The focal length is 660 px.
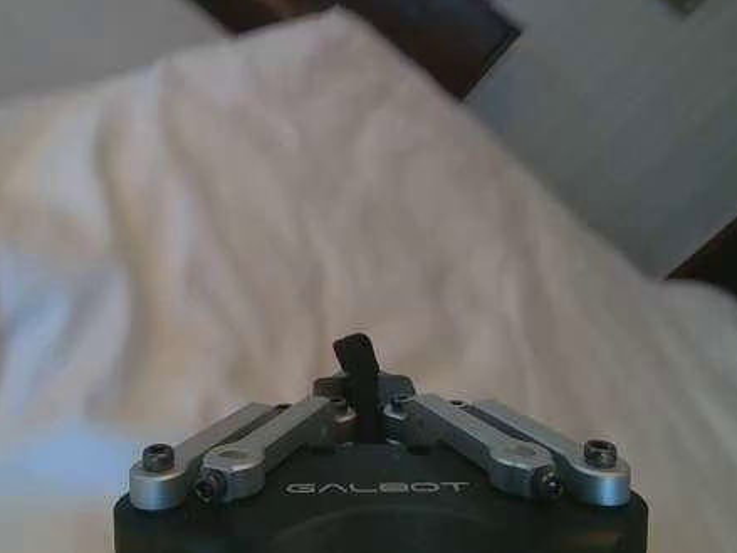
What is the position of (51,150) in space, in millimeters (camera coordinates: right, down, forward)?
(-180, -71, 362)

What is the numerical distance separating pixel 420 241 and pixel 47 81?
47.6 cm

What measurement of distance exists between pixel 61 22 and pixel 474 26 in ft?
7.39

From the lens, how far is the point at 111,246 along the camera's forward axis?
311mm

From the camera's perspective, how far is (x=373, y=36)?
144.2 centimetres

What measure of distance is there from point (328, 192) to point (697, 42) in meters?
3.27

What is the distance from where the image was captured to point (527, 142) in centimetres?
346.6

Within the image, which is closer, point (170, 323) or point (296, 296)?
point (170, 323)

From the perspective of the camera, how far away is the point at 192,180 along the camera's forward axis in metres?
0.42

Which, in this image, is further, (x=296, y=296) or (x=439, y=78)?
(x=439, y=78)

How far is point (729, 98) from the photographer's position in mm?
3315

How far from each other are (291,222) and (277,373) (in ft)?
0.47

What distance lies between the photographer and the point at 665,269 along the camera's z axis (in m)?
3.70

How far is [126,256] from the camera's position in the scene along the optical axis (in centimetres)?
31.8

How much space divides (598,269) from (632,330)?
0.20m

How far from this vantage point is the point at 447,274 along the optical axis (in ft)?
2.05

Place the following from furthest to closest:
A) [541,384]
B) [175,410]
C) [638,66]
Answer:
[638,66] → [541,384] → [175,410]

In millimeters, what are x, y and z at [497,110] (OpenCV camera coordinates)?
(660, -853, 3408)

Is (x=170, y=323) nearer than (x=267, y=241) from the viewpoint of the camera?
Yes

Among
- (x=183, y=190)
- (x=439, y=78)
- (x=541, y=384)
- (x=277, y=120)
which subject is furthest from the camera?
(x=439, y=78)

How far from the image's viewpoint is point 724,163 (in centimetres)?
345.2

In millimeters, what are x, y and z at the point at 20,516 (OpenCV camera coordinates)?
(-115, 80, 217)

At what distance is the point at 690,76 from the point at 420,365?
337.7 cm
